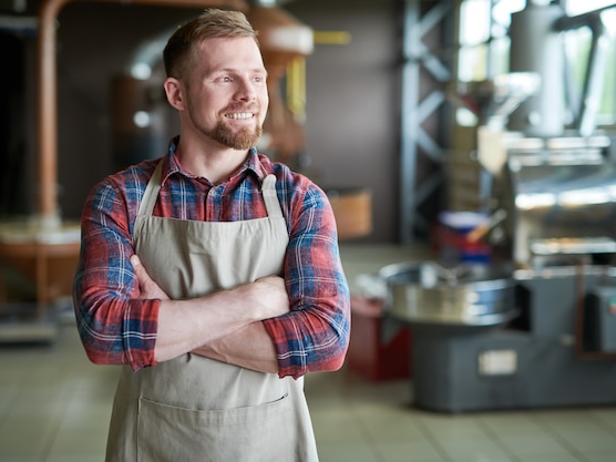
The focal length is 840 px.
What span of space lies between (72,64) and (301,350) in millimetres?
8737

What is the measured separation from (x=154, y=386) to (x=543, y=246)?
300 centimetres

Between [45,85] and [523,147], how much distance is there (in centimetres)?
376

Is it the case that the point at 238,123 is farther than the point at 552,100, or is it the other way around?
the point at 552,100

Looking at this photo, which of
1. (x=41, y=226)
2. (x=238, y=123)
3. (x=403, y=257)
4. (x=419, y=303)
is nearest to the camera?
(x=238, y=123)

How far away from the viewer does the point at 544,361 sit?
168 inches

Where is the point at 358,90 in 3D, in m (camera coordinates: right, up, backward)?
(0.60, 1.67, -10.02)

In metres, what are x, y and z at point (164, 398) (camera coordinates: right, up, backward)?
(-0.28, -0.33, -1.64)

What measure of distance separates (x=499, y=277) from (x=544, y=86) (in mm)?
1124

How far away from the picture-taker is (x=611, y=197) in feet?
13.8

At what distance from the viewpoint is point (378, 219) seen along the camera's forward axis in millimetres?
10173

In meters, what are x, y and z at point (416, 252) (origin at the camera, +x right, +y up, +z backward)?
(1.24, -0.24, -9.68)

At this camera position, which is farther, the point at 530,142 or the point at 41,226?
the point at 41,226

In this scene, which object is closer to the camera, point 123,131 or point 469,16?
point 123,131

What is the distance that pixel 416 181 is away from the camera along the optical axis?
10.2 meters

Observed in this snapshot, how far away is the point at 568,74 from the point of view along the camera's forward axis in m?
5.22

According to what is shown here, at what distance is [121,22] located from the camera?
31.6 feet

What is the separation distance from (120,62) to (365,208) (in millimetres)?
4618

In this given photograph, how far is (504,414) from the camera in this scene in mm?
4193

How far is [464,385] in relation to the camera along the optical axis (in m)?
4.18

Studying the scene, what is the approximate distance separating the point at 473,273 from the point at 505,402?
682 millimetres

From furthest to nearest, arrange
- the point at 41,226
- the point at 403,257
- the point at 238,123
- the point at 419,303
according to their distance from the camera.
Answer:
the point at 403,257, the point at 41,226, the point at 419,303, the point at 238,123

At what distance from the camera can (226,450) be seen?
163cm
